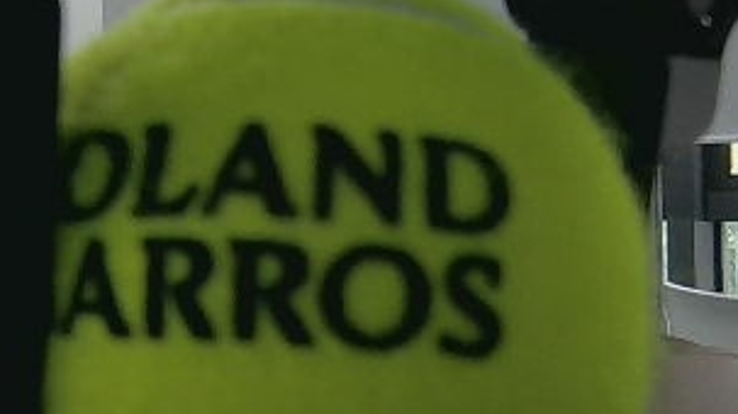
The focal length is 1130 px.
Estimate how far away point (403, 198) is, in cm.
10.3
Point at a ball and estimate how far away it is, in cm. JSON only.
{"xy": [354, 347], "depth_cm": 10.0}
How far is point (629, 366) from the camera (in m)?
0.12
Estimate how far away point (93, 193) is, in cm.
10.3
